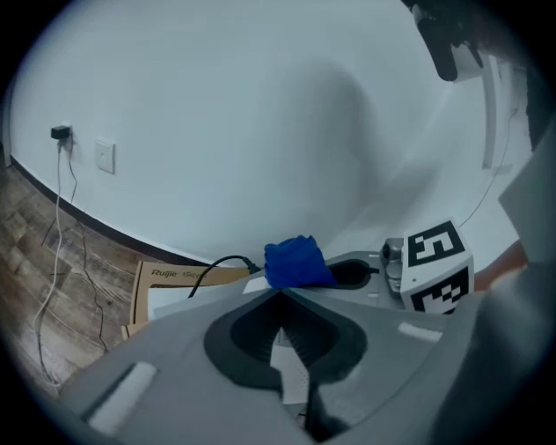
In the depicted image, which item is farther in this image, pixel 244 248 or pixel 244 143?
pixel 244 248

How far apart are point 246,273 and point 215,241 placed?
160 millimetres

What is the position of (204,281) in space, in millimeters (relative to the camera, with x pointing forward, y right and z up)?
(324, -203, -164)

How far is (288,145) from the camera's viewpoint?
30.1 centimetres

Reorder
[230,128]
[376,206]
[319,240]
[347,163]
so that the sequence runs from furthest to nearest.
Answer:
[319,240]
[376,206]
[347,163]
[230,128]

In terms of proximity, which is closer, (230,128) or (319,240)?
(230,128)

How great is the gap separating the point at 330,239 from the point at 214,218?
44.5 cm

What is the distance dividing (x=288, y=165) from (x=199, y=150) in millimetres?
228

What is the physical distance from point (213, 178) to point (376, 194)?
538 millimetres

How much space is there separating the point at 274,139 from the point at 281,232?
29.5 centimetres

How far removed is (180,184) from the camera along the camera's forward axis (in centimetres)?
30.6

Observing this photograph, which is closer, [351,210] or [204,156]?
[204,156]

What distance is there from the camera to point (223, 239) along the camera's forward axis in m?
0.446

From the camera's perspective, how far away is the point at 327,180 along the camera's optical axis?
14.53 inches

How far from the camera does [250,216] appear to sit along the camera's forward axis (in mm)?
408

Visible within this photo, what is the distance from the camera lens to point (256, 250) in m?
0.506

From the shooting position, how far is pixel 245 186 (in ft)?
1.145

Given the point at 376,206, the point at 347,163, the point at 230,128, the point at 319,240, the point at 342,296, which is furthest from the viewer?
the point at 319,240

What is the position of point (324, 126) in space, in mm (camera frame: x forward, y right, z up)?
(277, 115, 238)

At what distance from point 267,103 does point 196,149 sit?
0.640 feet

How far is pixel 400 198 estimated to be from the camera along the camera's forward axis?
1.123 ft

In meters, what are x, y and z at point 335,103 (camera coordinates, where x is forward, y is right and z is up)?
(0.240, 0.139, 0.286)

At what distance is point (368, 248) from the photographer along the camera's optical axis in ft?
1.314
